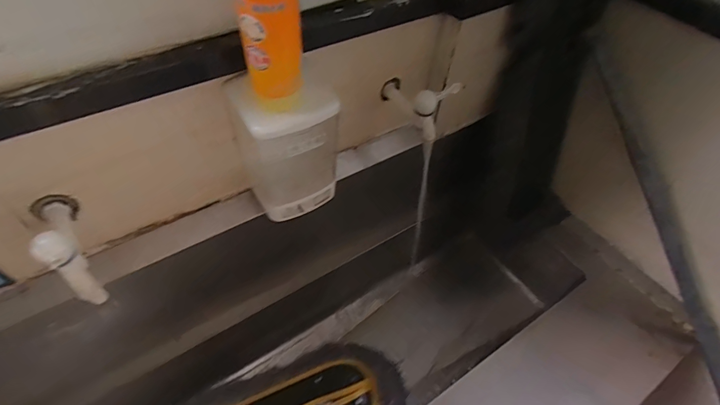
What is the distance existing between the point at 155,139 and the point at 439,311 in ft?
2.475

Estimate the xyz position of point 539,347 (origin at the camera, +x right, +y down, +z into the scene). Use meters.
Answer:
(0.347, 0.280, 0.766)

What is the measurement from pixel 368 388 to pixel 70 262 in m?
0.641

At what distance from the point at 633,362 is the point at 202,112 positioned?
2.874 feet

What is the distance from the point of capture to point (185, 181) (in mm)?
557

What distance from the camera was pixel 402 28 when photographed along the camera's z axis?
57.8cm

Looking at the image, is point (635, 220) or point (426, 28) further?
point (635, 220)

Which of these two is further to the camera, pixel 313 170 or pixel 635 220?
pixel 635 220

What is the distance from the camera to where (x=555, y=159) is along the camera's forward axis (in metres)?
0.831

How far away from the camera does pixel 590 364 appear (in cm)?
76.3

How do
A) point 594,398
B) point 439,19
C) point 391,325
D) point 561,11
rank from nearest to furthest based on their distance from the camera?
1. point 439,19
2. point 561,11
3. point 594,398
4. point 391,325

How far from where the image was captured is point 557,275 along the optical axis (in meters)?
0.893

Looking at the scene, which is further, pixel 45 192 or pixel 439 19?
pixel 439 19

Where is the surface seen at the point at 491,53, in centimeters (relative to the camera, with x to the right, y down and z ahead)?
(22.7, -25.6, 68.2)

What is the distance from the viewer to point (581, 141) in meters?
0.753

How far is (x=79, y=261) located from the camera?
0.412 metres

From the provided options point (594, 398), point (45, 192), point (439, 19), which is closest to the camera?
point (45, 192)

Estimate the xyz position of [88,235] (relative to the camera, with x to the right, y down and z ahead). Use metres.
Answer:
(-0.353, 0.042, 0.515)

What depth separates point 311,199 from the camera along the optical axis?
0.585 metres

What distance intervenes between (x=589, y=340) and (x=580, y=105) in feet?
1.483

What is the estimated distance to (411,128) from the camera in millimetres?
708

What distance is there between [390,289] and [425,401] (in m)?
0.274

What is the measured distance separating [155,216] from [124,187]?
6.4 centimetres
